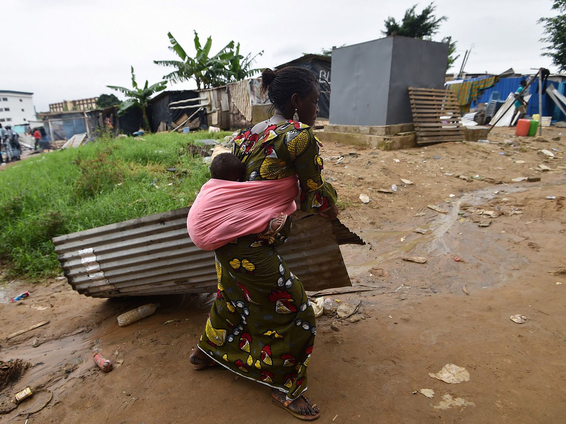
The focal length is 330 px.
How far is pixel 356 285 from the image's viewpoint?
2.90 meters

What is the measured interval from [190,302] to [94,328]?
2.36ft

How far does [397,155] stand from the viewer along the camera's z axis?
6946 mm

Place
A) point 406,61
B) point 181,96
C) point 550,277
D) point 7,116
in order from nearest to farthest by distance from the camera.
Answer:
1. point 550,277
2. point 406,61
3. point 181,96
4. point 7,116

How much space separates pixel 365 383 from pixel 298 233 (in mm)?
890

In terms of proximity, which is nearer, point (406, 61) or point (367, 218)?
point (367, 218)

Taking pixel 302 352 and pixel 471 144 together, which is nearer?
pixel 302 352

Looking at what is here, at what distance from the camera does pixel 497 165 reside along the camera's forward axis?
22.3ft

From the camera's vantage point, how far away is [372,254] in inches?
141

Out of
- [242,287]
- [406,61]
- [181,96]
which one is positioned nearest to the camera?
[242,287]

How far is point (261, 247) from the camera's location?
4.88ft

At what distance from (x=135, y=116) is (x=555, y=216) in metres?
16.7

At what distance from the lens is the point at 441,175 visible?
608 cm

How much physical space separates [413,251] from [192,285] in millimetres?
2418

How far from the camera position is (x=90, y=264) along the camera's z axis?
232cm

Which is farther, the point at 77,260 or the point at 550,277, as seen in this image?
the point at 550,277

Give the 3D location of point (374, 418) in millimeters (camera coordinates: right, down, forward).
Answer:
(425, 963, 1566)

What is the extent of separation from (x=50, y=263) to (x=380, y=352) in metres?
3.43

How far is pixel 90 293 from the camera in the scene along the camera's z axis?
2407 millimetres

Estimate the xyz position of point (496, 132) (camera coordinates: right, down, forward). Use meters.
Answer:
(6.88, -2.55, 10.91)

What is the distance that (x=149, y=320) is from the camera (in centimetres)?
245

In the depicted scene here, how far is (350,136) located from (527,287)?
5.93m

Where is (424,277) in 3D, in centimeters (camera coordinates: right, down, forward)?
(127, 59, 301)
